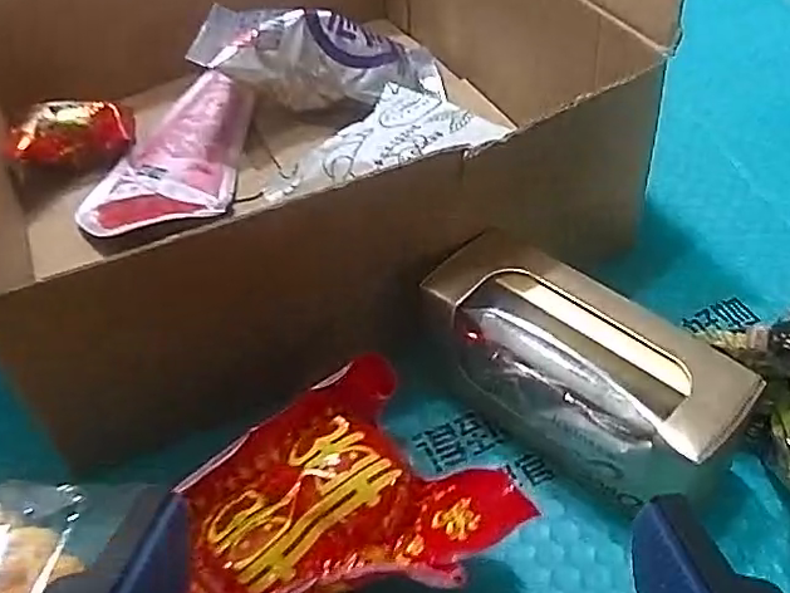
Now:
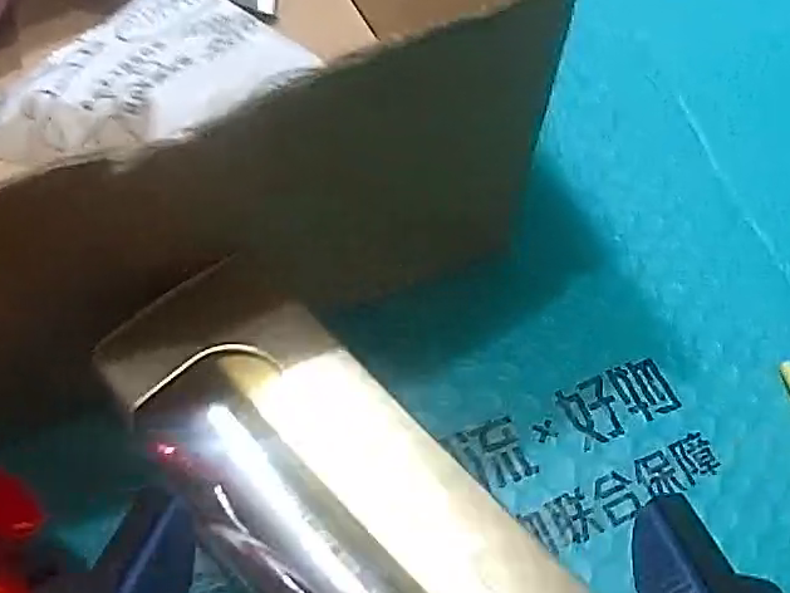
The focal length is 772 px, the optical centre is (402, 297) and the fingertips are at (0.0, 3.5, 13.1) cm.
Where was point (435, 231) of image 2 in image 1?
[594, 225]
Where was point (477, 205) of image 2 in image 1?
[616, 213]
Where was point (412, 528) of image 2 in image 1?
[634, 332]
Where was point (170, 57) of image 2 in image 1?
[427, 132]
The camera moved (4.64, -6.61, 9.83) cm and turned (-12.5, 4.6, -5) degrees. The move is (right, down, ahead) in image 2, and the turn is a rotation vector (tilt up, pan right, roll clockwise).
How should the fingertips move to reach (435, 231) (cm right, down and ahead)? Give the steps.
In image 1: (594, 225)
Lens distortion: small
With the camera's turn undone = (594, 225) rotated by (12.5, -4.6, 5) degrees = (549, 67)
Shift in y = 67 - 231 = -164 px
Pixels from centre = 67 - 297 = -230 px
Depth = (focal length × move down - pixels from centre × move ahead) / shift = (772 × (-6.61) - (-230) × 9.83) / (-164) = (-5102.92 - (-2260.9)) / (-164) = -2842.02 / (-164) = 17.3 cm
Right of the camera = (x - centre x) × depth / focal length = (435 - 402) × 17.3 / 772 = 0.7 cm
Down from the camera = (y - centre y) × depth / focal length = (231 - 297) × 17.3 / 772 = -1.5 cm
From the fingertips = (right, down, depth) - fingertips = (0.7, -1.5, 17.3) - (0.0, 3.5, 13.1) = (0.7, -5.0, 4.2) cm
Would the fingertips close on that exact spot? no
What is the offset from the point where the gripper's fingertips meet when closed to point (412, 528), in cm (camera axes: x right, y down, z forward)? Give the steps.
In image 1: (634, 332)
Lens distortion: small
With the camera's turn undone = (634, 332) rotated by (12.5, -4.6, 5) degrees = (573, 181)
Shift in y = 181 - 528 = -347 px
Pixels from centre = 181 - 297 = -116 px
Depth = (focal length × move down - pixels from centre × move ahead) / shift = (772 × (-6.61) - (-116) × 9.83) / (-347) = (-5102.92 - (-1140.28)) / (-347) = -3962.64 / (-347) = 11.4 cm
Right of the camera = (x - centre x) × depth / focal length = (412 - 402) × 11.4 / 772 = 0.1 cm
Down from the camera = (y - centre y) × depth / focal length = (528 - 297) × 11.4 / 772 = 3.4 cm
From the fingertips = (right, down, depth) - fingertips = (0.1, 3.4, 11.4) - (0.0, 3.5, 13.1) = (0.1, -0.1, -1.7) cm
Would the fingertips close on that exact spot? yes
